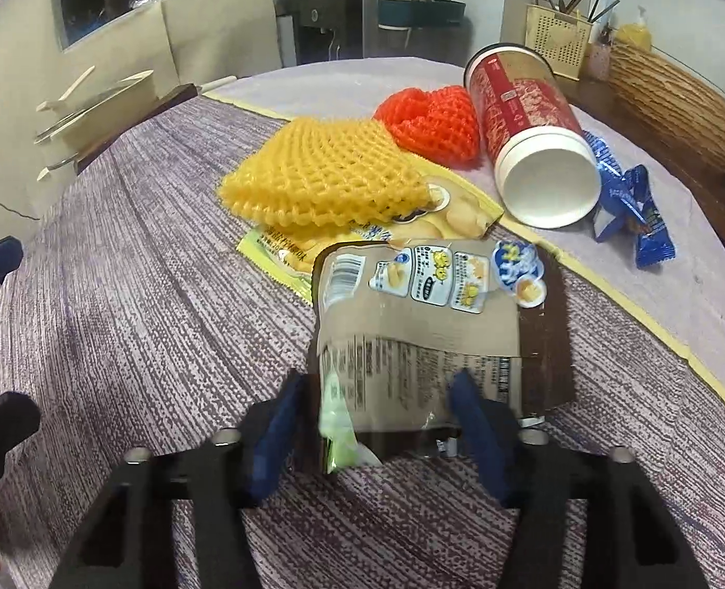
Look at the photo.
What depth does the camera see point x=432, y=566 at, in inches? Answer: About 3.2 inches.
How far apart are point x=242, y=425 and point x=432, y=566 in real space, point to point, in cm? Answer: The distance is about 8.4 centimeters.
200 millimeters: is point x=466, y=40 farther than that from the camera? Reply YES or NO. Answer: YES
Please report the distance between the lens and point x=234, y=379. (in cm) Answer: Close to 12.9 centimeters.
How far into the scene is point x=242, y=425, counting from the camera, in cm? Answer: Estimated at 8.1 centimeters.
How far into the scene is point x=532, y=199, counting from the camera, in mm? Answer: The camera is 163 millimeters from point x=532, y=199.
